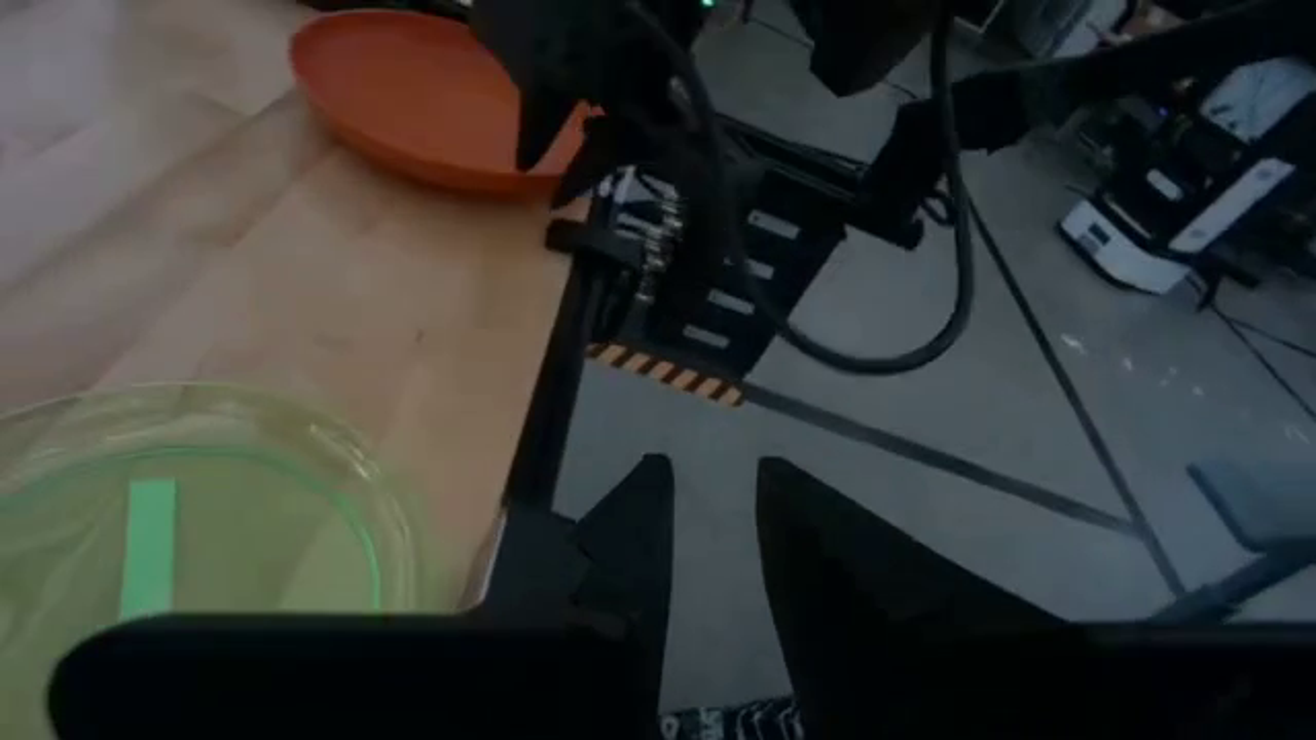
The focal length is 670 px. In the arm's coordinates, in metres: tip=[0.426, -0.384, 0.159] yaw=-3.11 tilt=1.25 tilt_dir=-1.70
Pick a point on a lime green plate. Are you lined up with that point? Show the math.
Lime green plate: pixel (186, 537)
Going straight down, the gripper lands: below the image
Error right in the image ≈ -0.110 m
Error up in the image ≈ 0.059 m
Image right, in the arm's axes = (cos(yaw), sin(yaw)) = (cos(-3.11), sin(-3.11)) = (-1.000, -0.032)
Image up, in the arm's axes = (-sin(yaw), cos(yaw)) = (0.032, -1.000)
Move = error right × image right + error up × image up = -0.110 × (-1.000, -0.032) + 0.059 × (0.032, -1.000) = (0.112, -0.055) m
Target = tip + move = (0.426, -0.384) + (0.112, -0.055) = (0.538, -0.439) m
Length of the move = √(0.112² + (-0.055)²) = 0.125 m
Lined up (within 0.02 m)? 0.125 ≥ 0.02, so no
